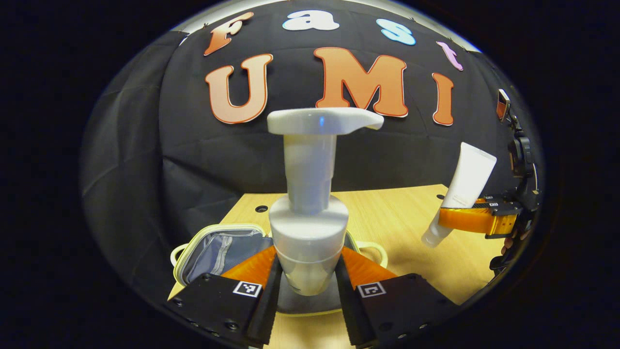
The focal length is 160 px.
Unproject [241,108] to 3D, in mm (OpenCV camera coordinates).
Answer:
(-264, -305, 514)

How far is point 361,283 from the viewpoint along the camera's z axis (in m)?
0.071

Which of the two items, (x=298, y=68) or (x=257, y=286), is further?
(x=298, y=68)

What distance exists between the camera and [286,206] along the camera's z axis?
0.093 metres

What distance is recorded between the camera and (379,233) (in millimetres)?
457

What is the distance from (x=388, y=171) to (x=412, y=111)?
331mm

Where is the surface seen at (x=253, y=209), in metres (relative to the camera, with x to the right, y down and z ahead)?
(-0.250, 0.165, 0.653)

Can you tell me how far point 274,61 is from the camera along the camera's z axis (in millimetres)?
411

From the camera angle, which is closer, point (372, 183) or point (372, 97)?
point (372, 97)

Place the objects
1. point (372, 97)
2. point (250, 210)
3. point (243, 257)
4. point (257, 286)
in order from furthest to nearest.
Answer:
1. point (250, 210)
2. point (372, 97)
3. point (243, 257)
4. point (257, 286)

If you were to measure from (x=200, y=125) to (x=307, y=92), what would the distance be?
50.3 centimetres

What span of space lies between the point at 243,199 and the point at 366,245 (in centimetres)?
62.7

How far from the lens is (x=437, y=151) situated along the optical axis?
56.7 centimetres

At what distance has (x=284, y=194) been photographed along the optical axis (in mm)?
747

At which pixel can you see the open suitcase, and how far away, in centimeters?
[218, 247], 37.2 centimeters

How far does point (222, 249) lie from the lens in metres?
0.366

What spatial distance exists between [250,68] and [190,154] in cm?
54.1

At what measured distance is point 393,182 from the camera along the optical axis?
0.681m
